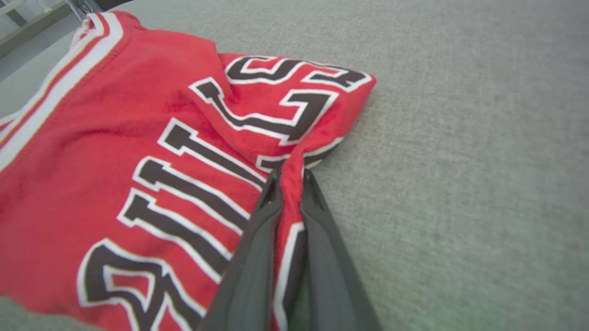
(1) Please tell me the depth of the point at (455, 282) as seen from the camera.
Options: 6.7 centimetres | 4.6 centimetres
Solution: 6.7 centimetres
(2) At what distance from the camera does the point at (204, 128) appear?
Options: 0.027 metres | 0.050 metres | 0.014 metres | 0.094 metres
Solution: 0.094 metres
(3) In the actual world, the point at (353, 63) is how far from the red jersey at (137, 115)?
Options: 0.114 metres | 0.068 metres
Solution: 0.114 metres
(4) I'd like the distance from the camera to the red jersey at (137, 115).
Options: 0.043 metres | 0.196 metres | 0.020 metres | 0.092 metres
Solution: 0.092 metres
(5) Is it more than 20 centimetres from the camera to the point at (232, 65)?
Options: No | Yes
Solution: No
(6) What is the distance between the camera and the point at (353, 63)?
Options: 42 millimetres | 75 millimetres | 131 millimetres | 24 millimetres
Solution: 131 millimetres
